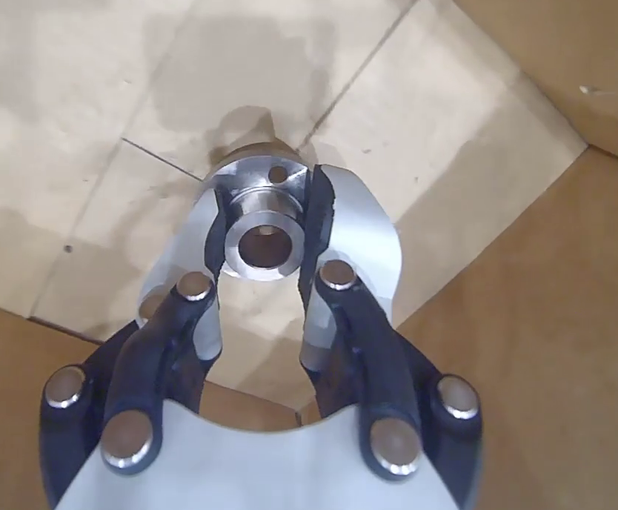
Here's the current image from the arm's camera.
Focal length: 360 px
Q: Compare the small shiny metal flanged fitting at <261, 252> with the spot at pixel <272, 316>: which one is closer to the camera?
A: small shiny metal flanged fitting at <261, 252>
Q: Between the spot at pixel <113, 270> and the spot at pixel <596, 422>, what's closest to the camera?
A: spot at pixel <596, 422>
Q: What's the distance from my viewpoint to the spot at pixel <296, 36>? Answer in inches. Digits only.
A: 4.8
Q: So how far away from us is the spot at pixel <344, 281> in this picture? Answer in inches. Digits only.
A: 3.6
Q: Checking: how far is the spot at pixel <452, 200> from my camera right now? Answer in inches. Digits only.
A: 7.0
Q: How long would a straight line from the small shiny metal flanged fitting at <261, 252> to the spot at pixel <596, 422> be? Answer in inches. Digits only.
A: 5.1
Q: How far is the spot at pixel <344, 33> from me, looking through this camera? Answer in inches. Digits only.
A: 4.9
